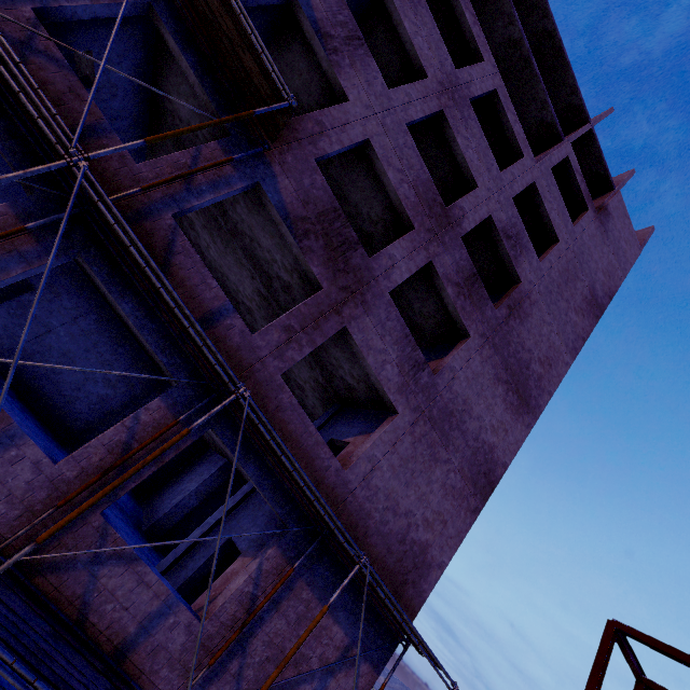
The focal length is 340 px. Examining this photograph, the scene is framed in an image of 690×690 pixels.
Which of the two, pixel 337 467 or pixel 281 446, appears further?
pixel 337 467

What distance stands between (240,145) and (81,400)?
10.5 meters

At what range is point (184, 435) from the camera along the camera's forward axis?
16.8 feet

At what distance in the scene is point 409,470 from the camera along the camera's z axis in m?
9.58

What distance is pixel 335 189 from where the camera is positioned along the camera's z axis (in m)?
12.7

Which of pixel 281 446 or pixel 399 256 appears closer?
pixel 281 446

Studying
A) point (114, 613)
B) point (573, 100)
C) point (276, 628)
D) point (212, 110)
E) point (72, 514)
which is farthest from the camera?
point (573, 100)

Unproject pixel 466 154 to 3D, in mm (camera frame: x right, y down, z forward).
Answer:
(4381, -6873, 12461)

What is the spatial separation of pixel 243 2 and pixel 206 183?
5144mm

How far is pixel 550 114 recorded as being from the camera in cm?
1681

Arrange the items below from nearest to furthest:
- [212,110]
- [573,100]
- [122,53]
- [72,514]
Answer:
[72,514]
[212,110]
[122,53]
[573,100]

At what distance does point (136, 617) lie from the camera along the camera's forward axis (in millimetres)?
6023

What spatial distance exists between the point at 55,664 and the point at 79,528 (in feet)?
5.74

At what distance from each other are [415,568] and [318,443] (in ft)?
15.3

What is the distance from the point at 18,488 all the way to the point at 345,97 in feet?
37.7

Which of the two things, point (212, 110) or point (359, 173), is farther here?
point (359, 173)

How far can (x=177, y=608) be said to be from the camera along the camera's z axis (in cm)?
636

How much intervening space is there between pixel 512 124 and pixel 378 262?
33.5 feet

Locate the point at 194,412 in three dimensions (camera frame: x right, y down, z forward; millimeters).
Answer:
(-2985, 1337, 6848)

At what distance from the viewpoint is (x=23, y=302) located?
38.4 ft

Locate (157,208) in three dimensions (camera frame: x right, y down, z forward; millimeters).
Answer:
(-3725, -2716, 6871)

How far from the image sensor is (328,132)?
929 centimetres

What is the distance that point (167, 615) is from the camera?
6270mm
